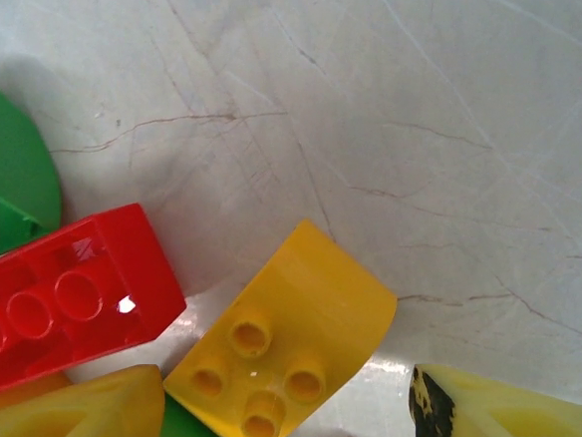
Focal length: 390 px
Q1. Which is nearer to the fingertips of the gripper, the red lego @ (90, 291) or the green lego @ (12, 187)?
A1. red lego

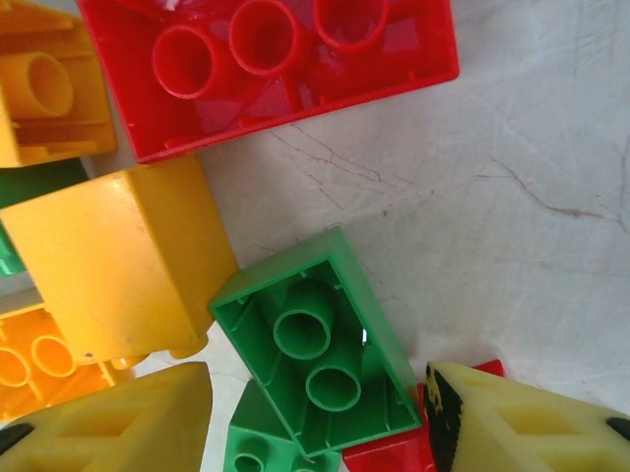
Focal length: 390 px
Q2. Which is nearer to the fingertips of the gripper, the red lego @ (305, 54) or the green lego @ (338, 381)?
A2. green lego

